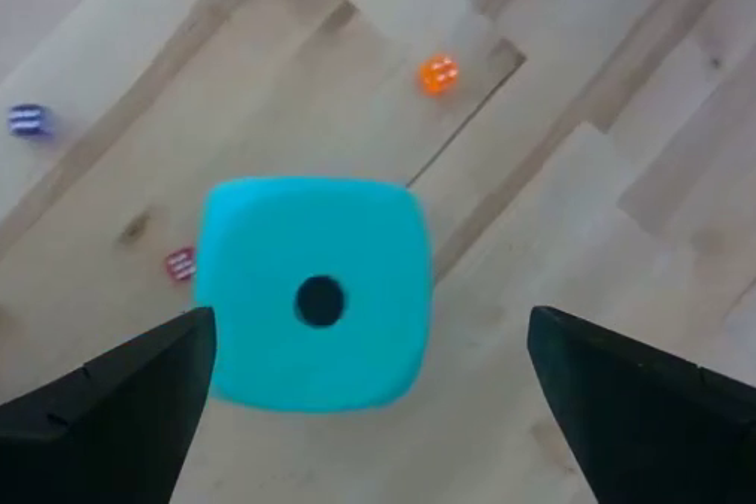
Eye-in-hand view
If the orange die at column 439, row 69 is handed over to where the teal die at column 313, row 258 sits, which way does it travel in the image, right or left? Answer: left
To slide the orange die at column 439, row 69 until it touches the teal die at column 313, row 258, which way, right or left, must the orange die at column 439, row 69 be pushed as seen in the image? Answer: left
